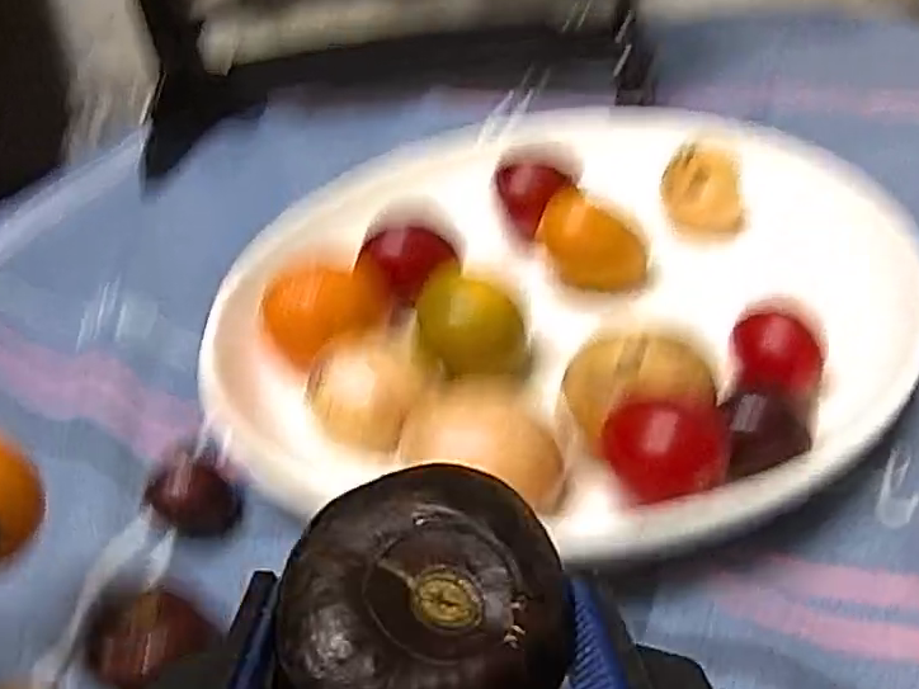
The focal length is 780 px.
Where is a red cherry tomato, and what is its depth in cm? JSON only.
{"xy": [665, 449], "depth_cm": 17.4}
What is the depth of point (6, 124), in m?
1.41
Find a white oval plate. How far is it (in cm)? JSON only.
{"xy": [826, 242], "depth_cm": 26.9}
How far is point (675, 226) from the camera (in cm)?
31.0
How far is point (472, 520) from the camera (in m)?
0.11
